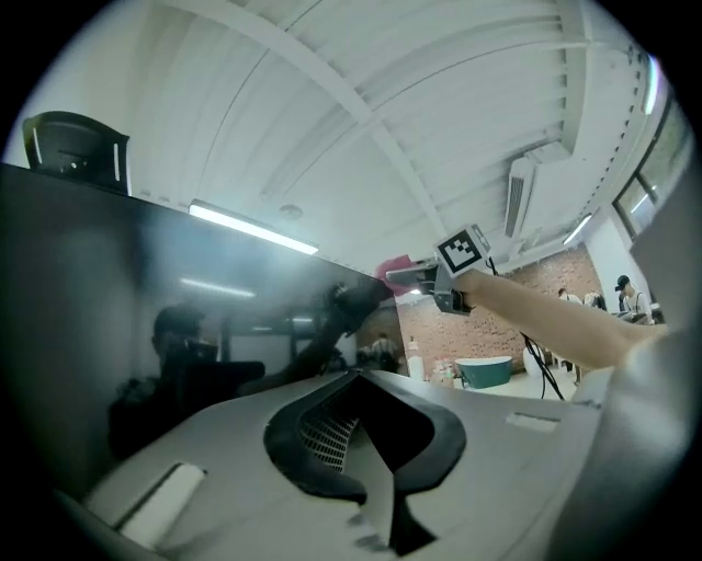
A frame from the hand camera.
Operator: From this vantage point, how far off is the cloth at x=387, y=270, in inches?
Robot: 13.4
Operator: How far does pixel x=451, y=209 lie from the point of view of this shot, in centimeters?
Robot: 174.2
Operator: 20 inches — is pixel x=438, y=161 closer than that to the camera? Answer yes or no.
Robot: no
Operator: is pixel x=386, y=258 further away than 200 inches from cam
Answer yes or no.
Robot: no
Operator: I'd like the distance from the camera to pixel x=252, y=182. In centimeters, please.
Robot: 114.0
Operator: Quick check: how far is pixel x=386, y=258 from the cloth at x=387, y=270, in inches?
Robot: 99.8
